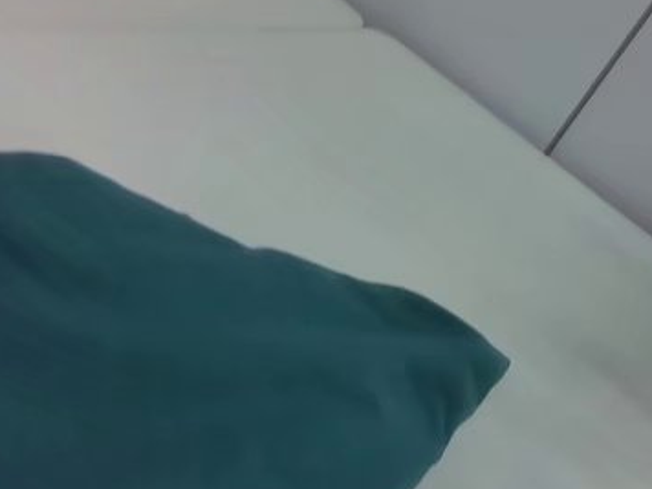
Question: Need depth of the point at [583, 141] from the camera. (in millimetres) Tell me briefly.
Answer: Along the camera's viewing axis, the point at [583, 141] is 876 millimetres out.

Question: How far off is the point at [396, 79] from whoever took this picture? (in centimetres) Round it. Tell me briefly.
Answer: From where the picture was taken, the point at [396, 79] is about 85 centimetres away.

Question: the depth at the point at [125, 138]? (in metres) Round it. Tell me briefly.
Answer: Relative to the camera, the point at [125, 138] sits at a depth of 0.55 metres.

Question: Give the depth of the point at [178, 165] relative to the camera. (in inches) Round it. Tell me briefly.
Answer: Seen from the camera, the point at [178, 165] lies at a depth of 22 inches.

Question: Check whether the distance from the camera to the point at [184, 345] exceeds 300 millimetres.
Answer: Yes

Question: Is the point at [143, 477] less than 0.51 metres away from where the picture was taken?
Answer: Yes

